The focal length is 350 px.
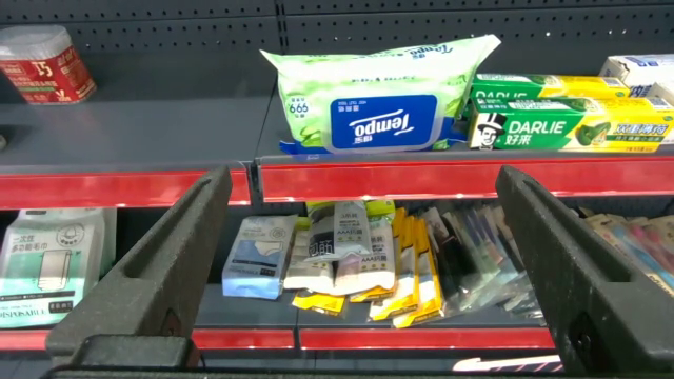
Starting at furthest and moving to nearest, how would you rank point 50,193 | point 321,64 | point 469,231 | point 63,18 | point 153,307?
point 469,231, point 63,18, point 50,193, point 321,64, point 153,307

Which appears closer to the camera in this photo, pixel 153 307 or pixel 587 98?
pixel 153 307

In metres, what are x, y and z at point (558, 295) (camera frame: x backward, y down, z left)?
(-0.090, 0.028, -0.059)

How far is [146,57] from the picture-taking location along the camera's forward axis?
57.8cm

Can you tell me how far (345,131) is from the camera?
31.4 centimetres

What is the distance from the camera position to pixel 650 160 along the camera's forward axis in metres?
0.352

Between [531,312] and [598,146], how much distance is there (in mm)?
465

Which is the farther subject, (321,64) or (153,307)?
(321,64)

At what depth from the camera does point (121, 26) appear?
0.565m

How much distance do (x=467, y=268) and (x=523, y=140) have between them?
428 millimetres

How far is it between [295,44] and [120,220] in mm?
616

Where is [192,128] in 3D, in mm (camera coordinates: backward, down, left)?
(-419, -72, 173)

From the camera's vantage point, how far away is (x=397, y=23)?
557mm

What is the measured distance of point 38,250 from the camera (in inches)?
27.65

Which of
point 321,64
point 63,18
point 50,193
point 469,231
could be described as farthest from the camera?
point 469,231

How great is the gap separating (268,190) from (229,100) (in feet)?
0.587

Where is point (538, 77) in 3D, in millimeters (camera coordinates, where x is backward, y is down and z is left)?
(-379, -122, -223)

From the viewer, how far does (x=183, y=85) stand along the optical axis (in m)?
0.504

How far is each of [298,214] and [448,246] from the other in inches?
13.81

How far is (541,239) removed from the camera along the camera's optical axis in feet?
0.325

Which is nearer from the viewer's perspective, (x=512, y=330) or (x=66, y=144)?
(x=66, y=144)

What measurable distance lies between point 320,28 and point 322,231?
0.389m

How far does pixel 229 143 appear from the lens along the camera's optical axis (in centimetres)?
39.2
